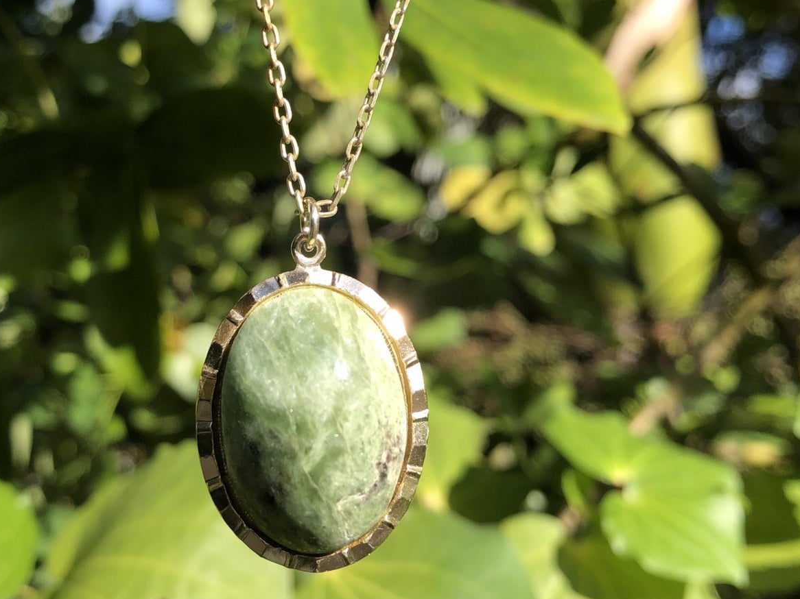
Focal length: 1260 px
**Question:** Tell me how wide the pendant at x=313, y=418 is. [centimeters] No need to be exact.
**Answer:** 2 cm

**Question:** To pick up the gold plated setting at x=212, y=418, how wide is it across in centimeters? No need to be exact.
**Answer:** 2 cm

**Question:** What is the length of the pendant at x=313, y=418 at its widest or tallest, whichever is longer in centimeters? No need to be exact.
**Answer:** 3 cm

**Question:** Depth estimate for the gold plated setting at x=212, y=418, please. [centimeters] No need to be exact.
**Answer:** 12 cm

